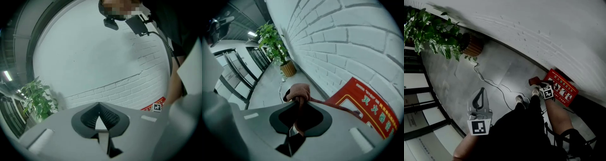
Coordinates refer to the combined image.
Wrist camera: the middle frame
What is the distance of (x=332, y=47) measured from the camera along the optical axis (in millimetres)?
172

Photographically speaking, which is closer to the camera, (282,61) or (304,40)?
(304,40)

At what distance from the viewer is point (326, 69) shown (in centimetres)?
31.2

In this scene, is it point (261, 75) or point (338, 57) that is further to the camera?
point (261, 75)

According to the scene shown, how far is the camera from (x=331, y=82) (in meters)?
0.32

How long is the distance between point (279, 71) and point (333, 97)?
216.5cm

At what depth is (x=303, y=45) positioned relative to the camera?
421 mm

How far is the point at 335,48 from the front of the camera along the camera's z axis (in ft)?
0.53

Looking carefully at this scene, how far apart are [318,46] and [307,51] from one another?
18.9 cm

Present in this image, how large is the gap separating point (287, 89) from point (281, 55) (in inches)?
31.68

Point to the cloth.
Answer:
(299, 90)

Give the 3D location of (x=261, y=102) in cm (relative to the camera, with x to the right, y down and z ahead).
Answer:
(-115.3, 65.0, 100.3)

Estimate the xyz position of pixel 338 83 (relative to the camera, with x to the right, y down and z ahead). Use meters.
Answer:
(0.220, 0.025, 0.260)

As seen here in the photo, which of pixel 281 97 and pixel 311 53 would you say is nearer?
pixel 311 53

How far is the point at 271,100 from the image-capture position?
3.122ft

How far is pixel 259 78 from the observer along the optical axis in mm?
2568

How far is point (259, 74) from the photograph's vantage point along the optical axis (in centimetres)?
276.2

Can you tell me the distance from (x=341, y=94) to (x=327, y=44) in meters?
0.23
